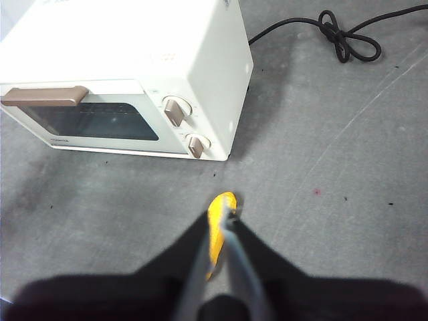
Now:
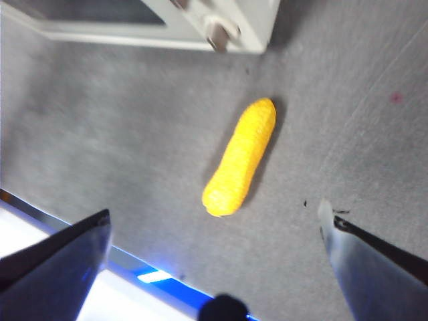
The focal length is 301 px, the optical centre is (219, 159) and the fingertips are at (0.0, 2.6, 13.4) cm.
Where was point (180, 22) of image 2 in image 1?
[169, 137]
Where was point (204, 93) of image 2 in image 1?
[182, 191]
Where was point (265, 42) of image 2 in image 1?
[227, 153]
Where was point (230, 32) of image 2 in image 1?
[204, 144]
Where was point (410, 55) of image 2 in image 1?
[322, 165]
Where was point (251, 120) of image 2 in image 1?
[217, 208]
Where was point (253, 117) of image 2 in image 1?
[219, 205]
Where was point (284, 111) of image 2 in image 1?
[242, 202]
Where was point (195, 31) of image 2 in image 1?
[180, 144]
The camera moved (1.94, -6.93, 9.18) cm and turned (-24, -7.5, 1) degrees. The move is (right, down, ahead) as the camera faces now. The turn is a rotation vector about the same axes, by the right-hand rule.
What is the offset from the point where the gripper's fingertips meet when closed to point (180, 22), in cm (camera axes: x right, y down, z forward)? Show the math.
Same point in image 1: (169, 137)
Lens distortion: small
With the camera's turn undone = (169, 137) rotated by (24, 7.5, -1) degrees = (204, 0)
Disparity in x = 204 - 180 = 24 px
Pixels from centre = 204 - 219 = -15 px
Depth = (focal length · move right - pixels from centre · move ahead) / disparity = (301 · 1.94 - (-15) · 9.18) / 24 = (583.94 - (-137.7)) / 24 = 721.64 / 24 = 30.1 cm
Right of the camera = (x - centre x) · depth / focal length = (180 - 219) · 30.1 / 301 = -3.9 cm
Down from the camera = (y - centre y) · depth / focal length = (22 - 159) · 30.1 / 301 = -13.7 cm
From the fingertips = (right, down, depth) - fingertips = (-3.9, -13.7, 30.1) - (0.0, 2.6, 13.4) = (-3.9, -16.3, 16.7) cm
Between the fingers? no
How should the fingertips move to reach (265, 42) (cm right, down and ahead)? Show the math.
Same point in image 1: (227, 153)
Lens distortion: small
With the camera's turn undone = (227, 153) rotated by (24, 7.5, -1) degrees = (269, 16)
Disparity in y = 16 - 42 = -26 px
Pixels from centre = 16 - 159 = -143 px
Depth = (focal length · move down - pixels from centre · move ahead) / disparity = (301 · (-6.93) - (-143) · 9.18) / (-26) = (-2085.93 - (-1312.74)) / (-26) = -773.19 / (-26) = 29.7 cm
Right of the camera = (x - centre x) · depth / focal length = (265 - 219) · 29.7 / 301 = 4.5 cm
Down from the camera = (y - centre y) · depth / focal length = (42 - 159) · 29.7 / 301 = -11.5 cm
From the fingertips = (right, down, depth) - fingertips = (4.5, -11.5, 29.7) - (0.0, 2.6, 13.4) = (4.5, -14.1, 16.3) cm
Between the fingers? no
